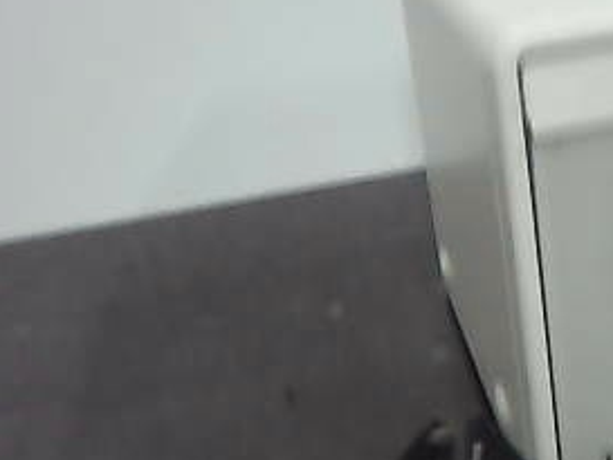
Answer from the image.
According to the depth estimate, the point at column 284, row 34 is 0.68 metres from the camera.
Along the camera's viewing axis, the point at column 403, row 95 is 0.70 metres out.
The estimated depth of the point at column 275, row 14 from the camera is 0.68 metres.
